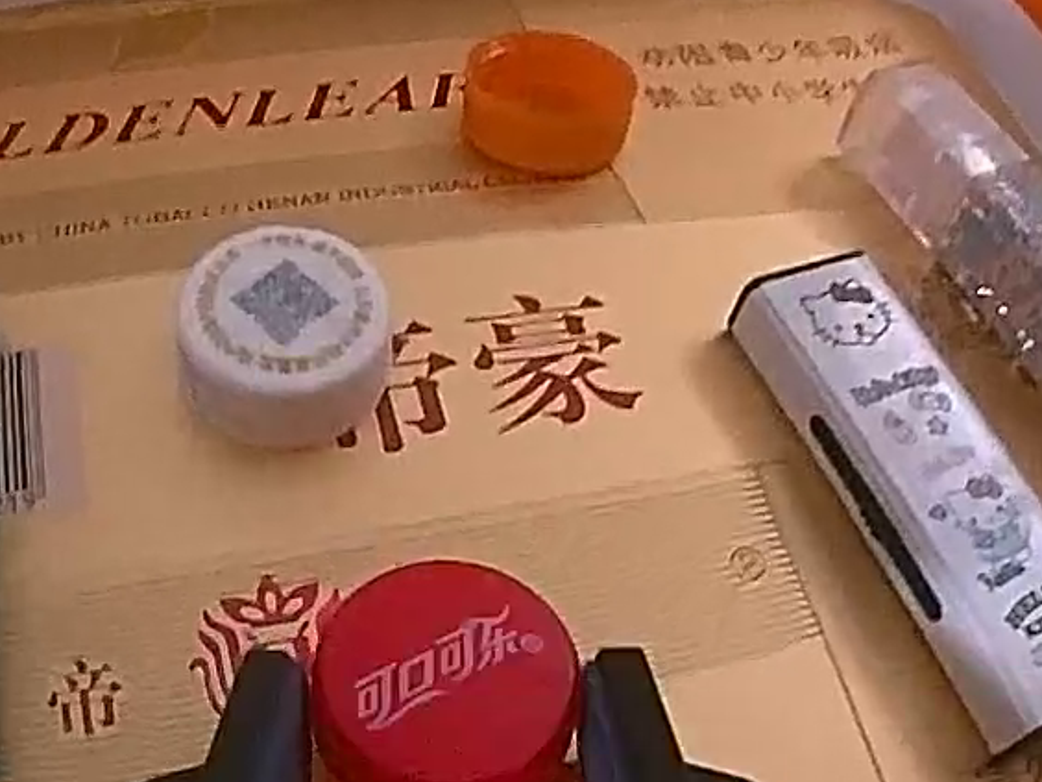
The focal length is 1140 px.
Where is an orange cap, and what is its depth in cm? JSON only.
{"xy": [549, 102], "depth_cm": 19.1}
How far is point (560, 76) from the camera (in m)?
0.20
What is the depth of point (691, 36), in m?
0.23
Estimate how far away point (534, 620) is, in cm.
12.3
